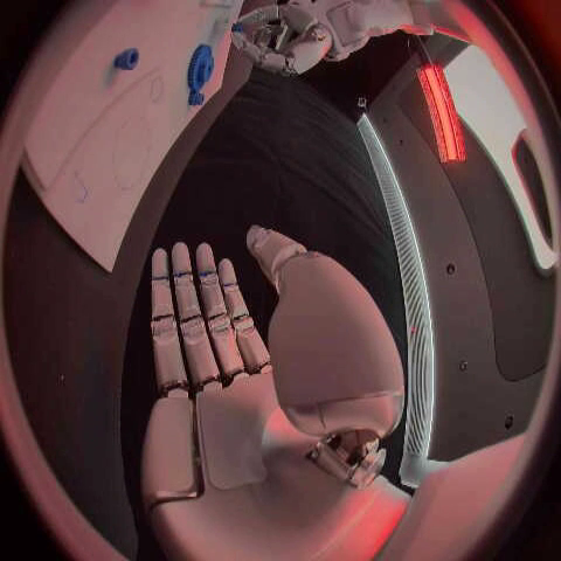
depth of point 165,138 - 147 millimetres
